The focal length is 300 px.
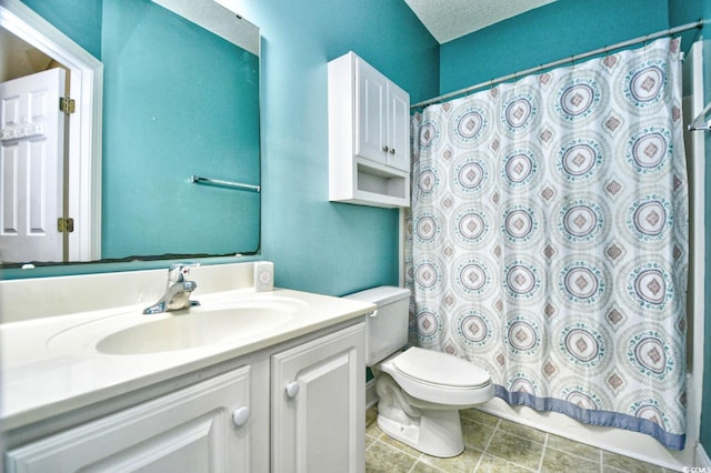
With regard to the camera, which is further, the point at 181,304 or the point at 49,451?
the point at 181,304

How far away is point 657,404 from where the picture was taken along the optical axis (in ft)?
4.33

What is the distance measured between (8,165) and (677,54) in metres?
2.36

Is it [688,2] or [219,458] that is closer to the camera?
[219,458]

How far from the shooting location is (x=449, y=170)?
1.87m

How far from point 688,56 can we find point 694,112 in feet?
0.98

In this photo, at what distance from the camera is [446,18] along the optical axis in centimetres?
224

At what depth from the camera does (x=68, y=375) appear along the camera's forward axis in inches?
18.4

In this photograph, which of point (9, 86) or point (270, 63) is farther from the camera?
point (270, 63)

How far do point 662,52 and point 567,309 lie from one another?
1.22 meters

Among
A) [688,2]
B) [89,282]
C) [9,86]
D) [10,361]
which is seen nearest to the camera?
[10,361]

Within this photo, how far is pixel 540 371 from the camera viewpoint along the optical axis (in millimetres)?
1567

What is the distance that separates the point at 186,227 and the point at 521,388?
182cm

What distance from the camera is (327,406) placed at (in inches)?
33.2

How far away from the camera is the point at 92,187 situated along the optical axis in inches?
32.9

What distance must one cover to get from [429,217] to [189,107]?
1.42 metres

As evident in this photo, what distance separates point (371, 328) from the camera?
149cm

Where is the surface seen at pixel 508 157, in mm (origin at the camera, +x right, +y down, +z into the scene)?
(851, -443, 1666)

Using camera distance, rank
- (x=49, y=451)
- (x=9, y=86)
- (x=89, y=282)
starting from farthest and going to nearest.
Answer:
1. (x=89, y=282)
2. (x=9, y=86)
3. (x=49, y=451)

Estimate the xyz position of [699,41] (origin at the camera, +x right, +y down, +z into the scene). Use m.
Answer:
(1.48, -0.84, 1.29)

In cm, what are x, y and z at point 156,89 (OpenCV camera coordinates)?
(-64, -47, 96)

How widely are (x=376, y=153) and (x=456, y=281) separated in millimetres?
910

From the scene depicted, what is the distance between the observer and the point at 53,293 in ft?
2.52
